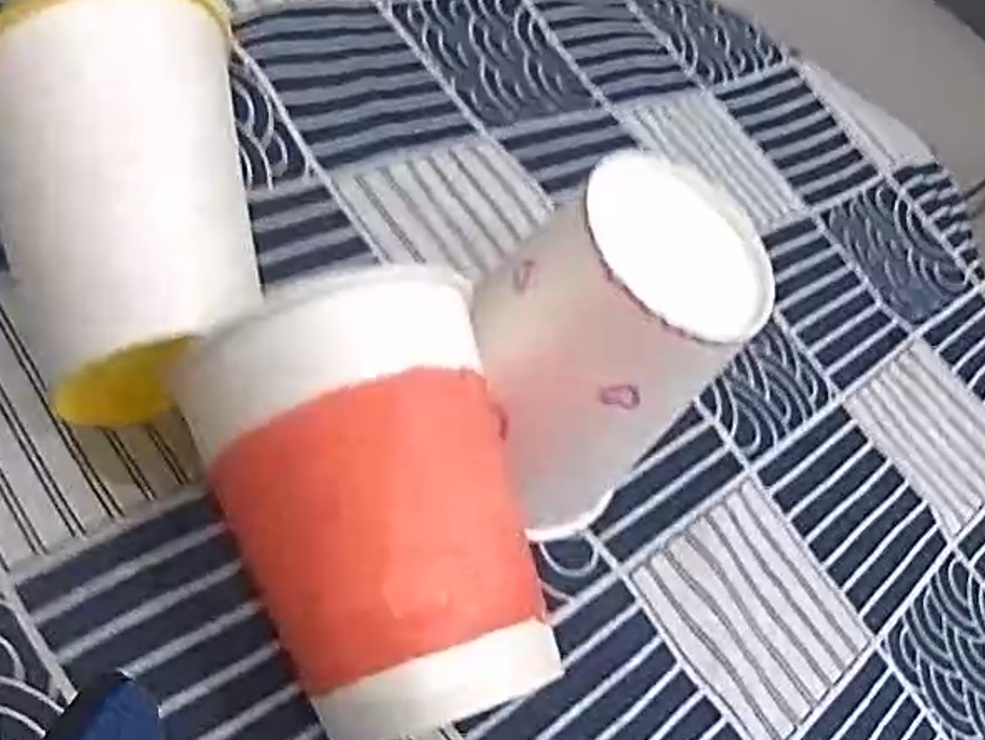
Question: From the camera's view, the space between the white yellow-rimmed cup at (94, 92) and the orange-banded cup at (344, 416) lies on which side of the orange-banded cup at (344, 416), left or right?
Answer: left

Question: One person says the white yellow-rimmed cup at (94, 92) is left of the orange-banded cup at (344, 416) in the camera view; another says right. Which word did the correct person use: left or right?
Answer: left

